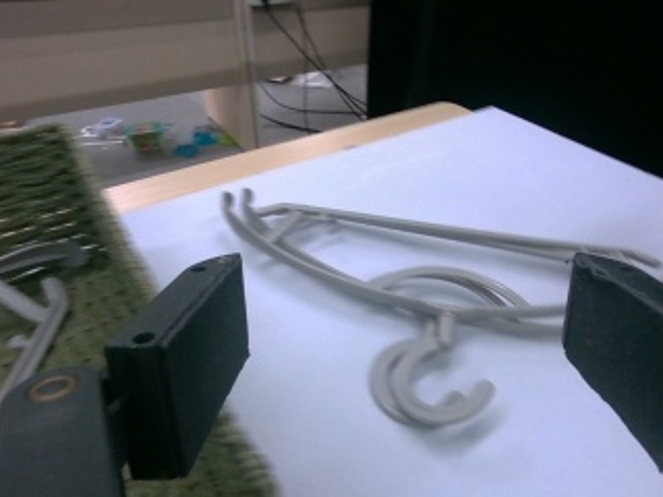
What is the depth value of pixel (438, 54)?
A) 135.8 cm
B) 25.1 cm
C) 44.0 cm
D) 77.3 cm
A
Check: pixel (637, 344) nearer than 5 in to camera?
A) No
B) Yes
B
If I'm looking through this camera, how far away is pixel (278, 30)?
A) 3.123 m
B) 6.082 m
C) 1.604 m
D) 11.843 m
C
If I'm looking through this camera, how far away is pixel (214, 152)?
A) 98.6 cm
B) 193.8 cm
B
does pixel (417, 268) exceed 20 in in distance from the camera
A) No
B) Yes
A
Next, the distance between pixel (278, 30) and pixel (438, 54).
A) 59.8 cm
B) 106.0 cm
A
